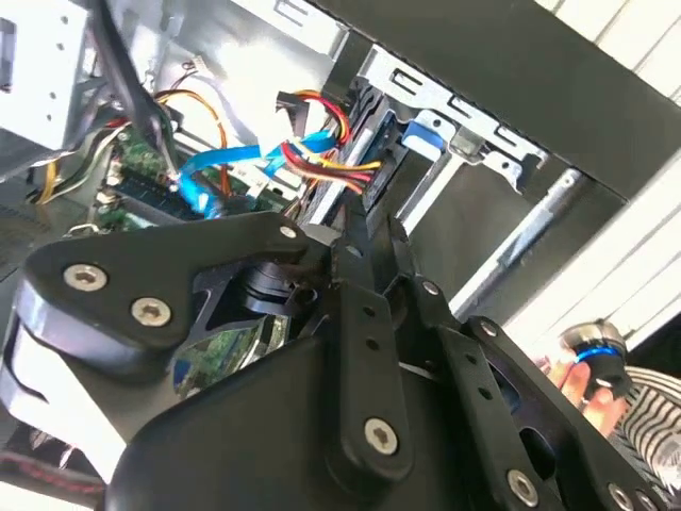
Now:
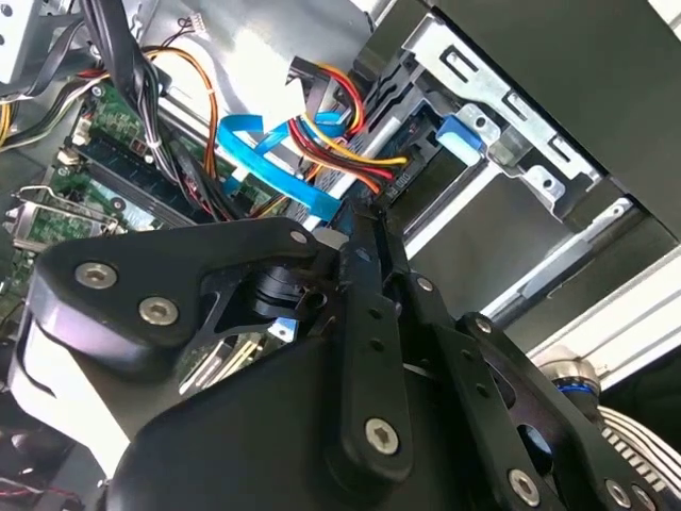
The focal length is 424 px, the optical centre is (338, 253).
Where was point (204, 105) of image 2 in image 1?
[215, 134]
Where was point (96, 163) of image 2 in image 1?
[129, 198]
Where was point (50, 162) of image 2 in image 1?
[91, 202]
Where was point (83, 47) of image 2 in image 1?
[108, 102]
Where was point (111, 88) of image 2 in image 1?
[134, 132]
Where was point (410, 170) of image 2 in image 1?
[384, 172]
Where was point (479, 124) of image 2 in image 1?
[436, 124]
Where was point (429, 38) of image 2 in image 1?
[377, 65]
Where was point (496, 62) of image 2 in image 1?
[433, 76]
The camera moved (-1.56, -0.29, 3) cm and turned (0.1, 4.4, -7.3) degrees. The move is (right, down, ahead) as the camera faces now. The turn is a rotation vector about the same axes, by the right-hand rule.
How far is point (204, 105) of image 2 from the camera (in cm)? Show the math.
Match in image 1: (215, 134)
Lens distortion: small
With the camera's turn undone = (215, 134) rotated by (-0.1, -4.4, 7.3) degrees = (196, 115)
Parallax in y = 115 - 105 = 10 px
Pixels from centre = 115 - 253 = -138 px
Depth = (focal length × move down - pixels from centre × move ahead) / parallax = (424 × (-0.29) - (-138) × 3) / 10 = (-122.96 - (-414)) / 10 = 291.04 / 10 = 29.1 cm
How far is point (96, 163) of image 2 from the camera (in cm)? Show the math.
Match in image 1: (129, 198)
Lens distortion: small
With the camera's turn undone = (129, 198) rotated by (-0.1, -4.4, 7.3) degrees = (96, 167)
Parallax in y = 167 - 163 = 4 px, too small to triangulate
Estimated depth ≈ 28.1 cm
